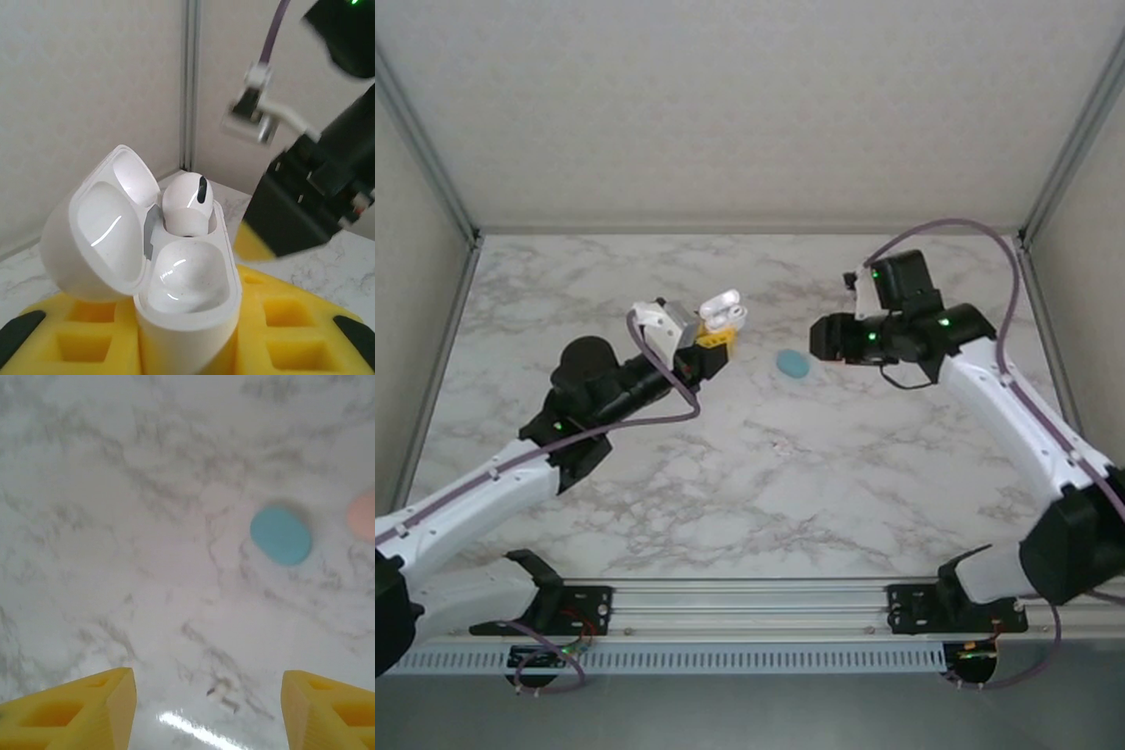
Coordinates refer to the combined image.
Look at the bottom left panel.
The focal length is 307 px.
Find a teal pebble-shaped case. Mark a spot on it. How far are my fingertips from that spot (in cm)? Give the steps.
Where the fingertips would meet: at (211, 678), depth ~ 9.4 cm
Teal pebble-shaped case: at (280, 535), depth ~ 27.4 cm
Forward = object depth - fingertip depth = 27.4 - 9.4 = 18.0 cm
Right of the fingertips ~ 6.4 cm
Down from the fingertips ~ -6.0 cm
Distance = sqrt(forward**2 + right**2 + down**2) = sqrt(18.0**2 + 6.4**2 + (-6.0)**2) = 20.0 cm
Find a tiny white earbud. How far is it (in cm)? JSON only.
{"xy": [223, 694], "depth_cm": 30.1}
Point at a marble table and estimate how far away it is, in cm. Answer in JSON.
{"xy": [73, 532], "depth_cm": 42.2}
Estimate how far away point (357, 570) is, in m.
0.265
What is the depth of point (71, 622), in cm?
40.1
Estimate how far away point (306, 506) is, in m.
0.291
